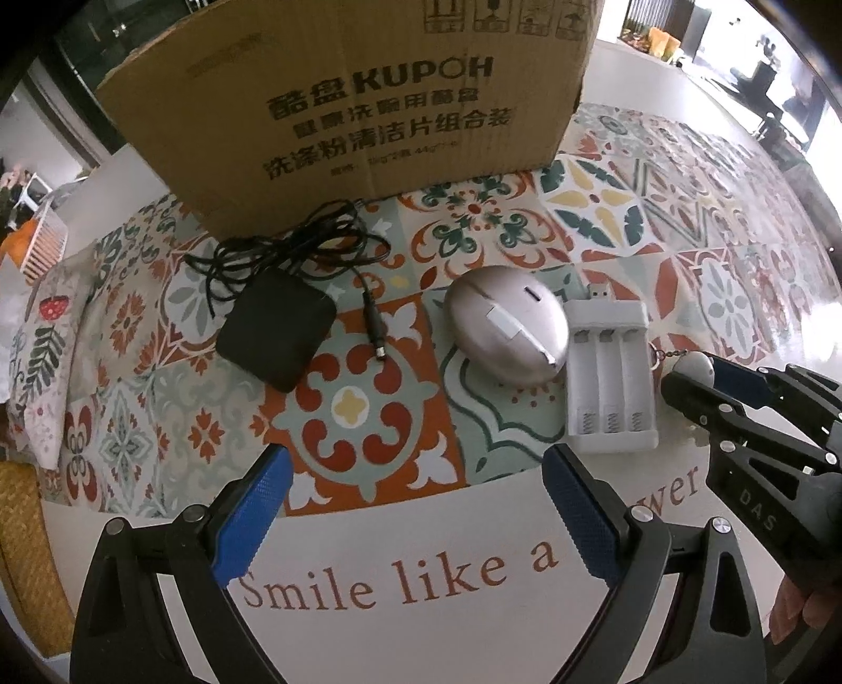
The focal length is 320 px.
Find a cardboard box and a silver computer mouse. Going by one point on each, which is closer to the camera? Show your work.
Cardboard box: pixel (267, 110), depth ~ 9.8 cm
Silver computer mouse: pixel (507, 321), depth ~ 13.0 cm
Comparison: 9.8 < 13.0
Closer to the camera: cardboard box
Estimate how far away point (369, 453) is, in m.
0.15
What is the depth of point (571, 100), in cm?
12.5
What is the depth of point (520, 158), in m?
0.17
